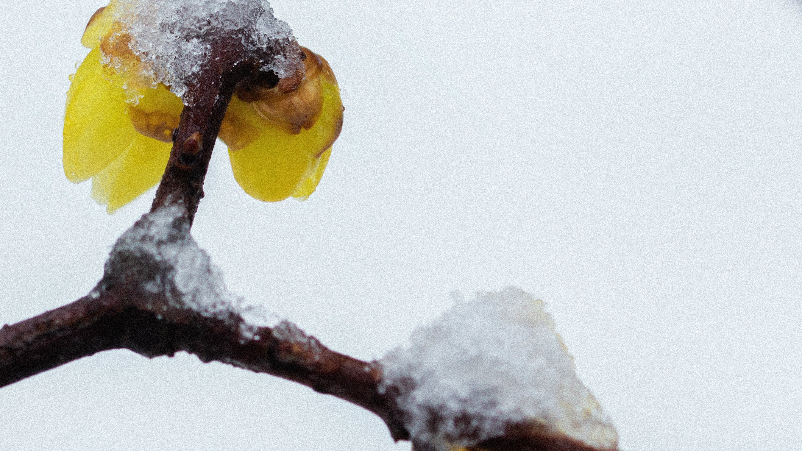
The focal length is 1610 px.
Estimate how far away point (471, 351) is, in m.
0.158
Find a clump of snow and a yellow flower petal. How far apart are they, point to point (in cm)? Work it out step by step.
Clump of snow: at (488, 380), depth: about 15.5 cm
Yellow flower petal: at (282, 145), depth: about 17.5 cm
Gap in the image plane: about 3.1 cm
Depth gap = 17.5 - 15.5 = 2.0 cm
Distance = sqrt(gap in the image plane^2 + depth gap^2) = sqrt(3.1^2 + 2.0^2) = 3.7 cm
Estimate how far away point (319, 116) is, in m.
0.173
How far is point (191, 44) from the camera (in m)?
0.169
